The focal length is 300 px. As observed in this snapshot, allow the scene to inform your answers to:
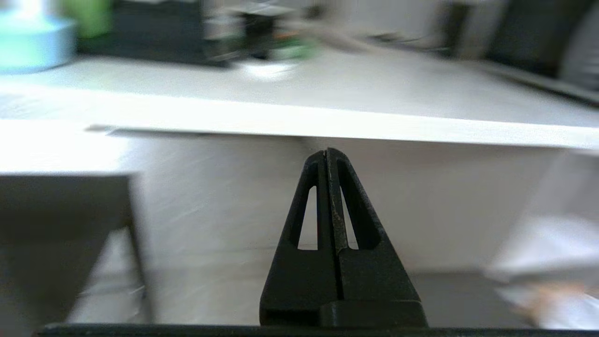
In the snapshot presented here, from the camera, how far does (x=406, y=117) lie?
45.6 cm

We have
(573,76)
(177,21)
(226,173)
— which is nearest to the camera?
(177,21)

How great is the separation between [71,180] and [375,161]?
1.11m

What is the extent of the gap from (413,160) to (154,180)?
1.33 meters

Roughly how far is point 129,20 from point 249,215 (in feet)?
3.83

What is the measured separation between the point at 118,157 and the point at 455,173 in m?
1.78

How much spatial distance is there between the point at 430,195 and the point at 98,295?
3.895 ft

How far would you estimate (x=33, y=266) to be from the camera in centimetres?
42.5

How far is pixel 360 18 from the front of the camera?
6.805ft

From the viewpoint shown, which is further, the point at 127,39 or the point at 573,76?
the point at 573,76

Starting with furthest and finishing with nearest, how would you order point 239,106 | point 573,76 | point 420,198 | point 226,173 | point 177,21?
point 226,173, point 420,198, point 573,76, point 177,21, point 239,106

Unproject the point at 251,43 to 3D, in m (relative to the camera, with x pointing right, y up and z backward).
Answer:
(-0.095, 0.230, -0.548)

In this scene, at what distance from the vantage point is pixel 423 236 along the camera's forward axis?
3.463ft

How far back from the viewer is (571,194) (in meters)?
1.11

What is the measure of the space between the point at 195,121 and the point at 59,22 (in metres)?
0.21

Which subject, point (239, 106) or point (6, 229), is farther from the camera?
point (6, 229)

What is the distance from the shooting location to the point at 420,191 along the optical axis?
1073mm

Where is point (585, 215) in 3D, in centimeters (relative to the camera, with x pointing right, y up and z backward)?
(101.5, -16.6, -108.0)

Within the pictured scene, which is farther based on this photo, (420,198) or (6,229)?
(420,198)

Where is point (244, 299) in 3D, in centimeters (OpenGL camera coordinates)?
(-21.9, -48.2, -110.9)

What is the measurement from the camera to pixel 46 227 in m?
0.49

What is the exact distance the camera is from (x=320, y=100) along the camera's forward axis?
43.9 centimetres

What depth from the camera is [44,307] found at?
0.38m
